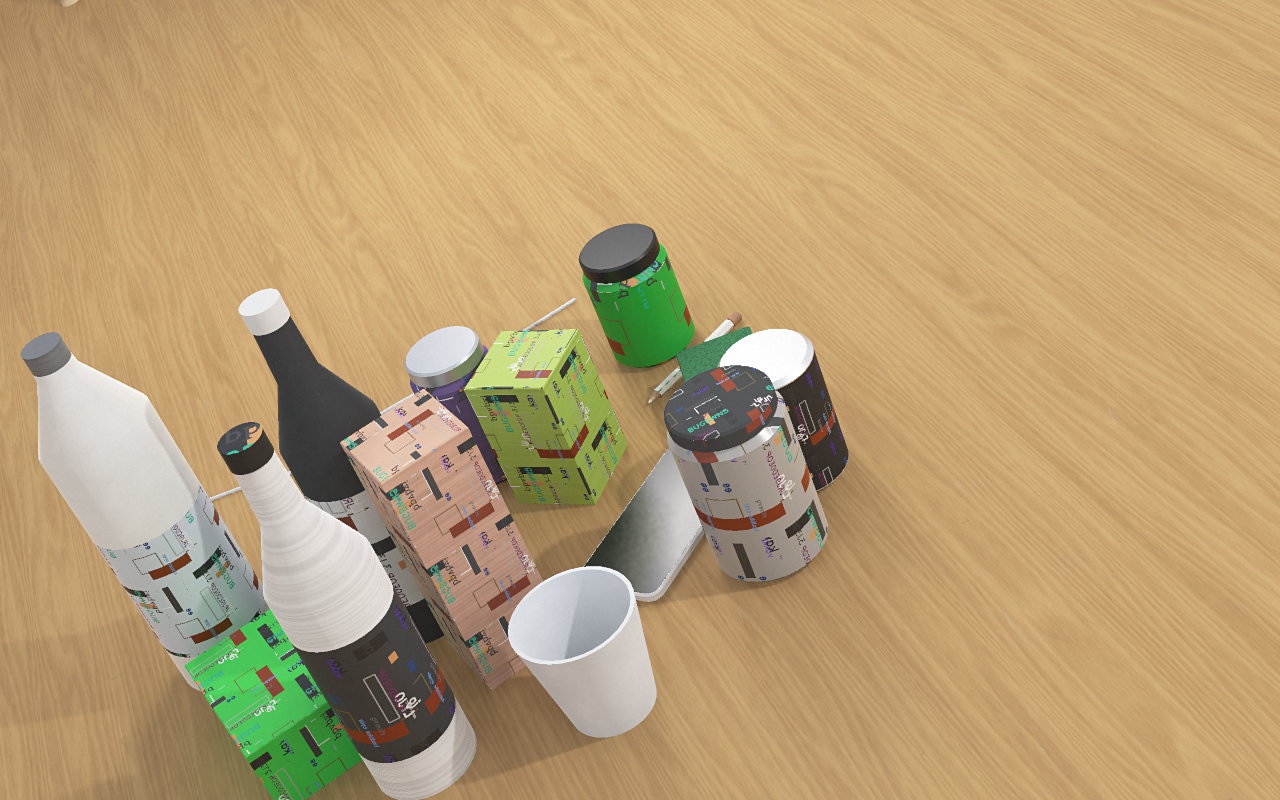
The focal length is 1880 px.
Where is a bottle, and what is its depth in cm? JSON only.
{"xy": [140, 504], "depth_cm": 134.9}
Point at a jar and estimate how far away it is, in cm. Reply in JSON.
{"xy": [745, 473], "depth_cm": 128.6}
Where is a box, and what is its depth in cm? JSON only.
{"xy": [274, 710], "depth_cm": 132.0}
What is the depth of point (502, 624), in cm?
133.8
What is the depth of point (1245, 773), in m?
1.09
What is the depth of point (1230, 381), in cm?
136.0
